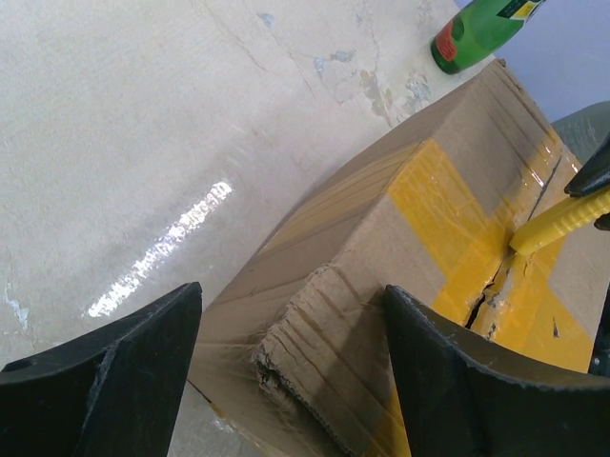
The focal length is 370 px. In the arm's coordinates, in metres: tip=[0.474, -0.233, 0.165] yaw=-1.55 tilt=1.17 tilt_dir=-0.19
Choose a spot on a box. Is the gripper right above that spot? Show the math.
Box: at (420, 214)
Where the gripper would land: (290, 292)
Error right in the picture ~ 0.056 m
Error up in the picture ~ 0.036 m
Picture right, in the arm's axes = (cos(yaw), sin(yaw)) = (cos(-1.55), sin(-1.55)) = (0.021, -1.000)
Picture up, in the arm's axes = (-sin(yaw), cos(yaw)) = (1.000, 0.021)
Move = error right * picture right + error up * picture up = 0.056 * (0.021, -1.000) + 0.036 * (1.000, 0.021) = (0.037, -0.055) m
New position = tip + move = (0.474, -0.233) + (0.037, -0.055) = (0.511, -0.288) m
Distance to move = sqrt(0.037**2 + (-0.055)**2) = 0.066 m
Lined up (within 0.02 m)? 0.066 >= 0.02, so no
